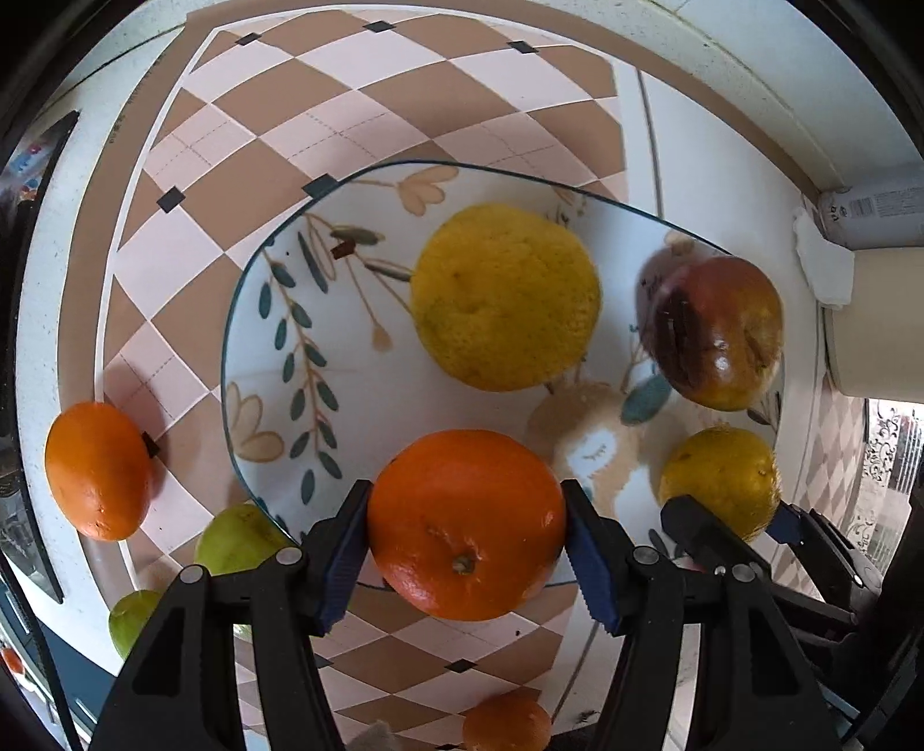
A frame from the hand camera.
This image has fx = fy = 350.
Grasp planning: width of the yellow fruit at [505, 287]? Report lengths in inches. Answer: 2.0
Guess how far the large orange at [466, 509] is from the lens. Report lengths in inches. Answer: 3.4
